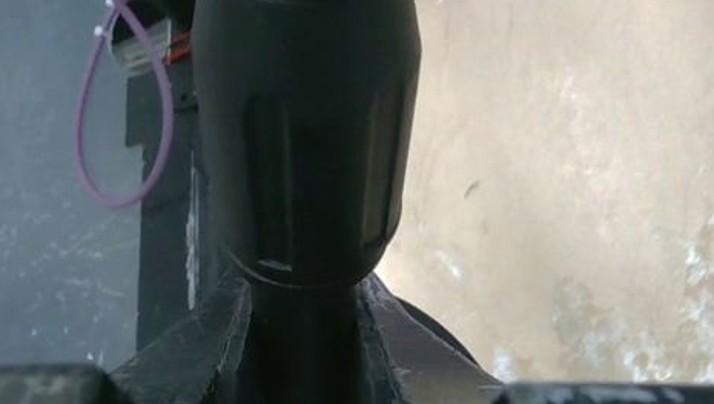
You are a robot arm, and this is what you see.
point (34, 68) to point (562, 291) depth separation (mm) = 213
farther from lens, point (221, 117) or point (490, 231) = point (490, 231)
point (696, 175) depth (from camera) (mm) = 389
